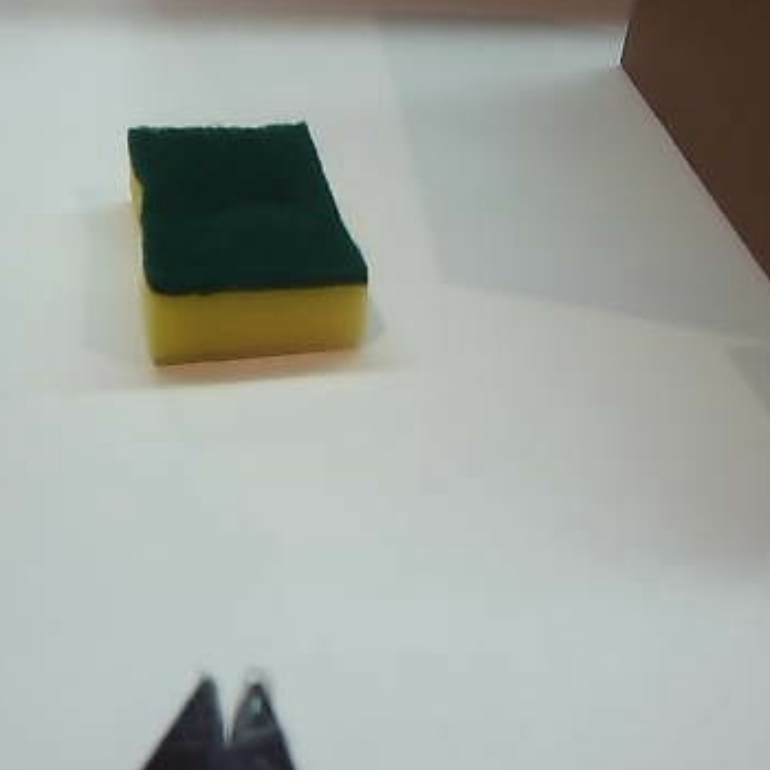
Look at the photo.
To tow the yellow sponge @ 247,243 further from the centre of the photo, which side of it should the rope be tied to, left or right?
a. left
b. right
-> a
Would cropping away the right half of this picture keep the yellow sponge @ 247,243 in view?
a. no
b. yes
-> b
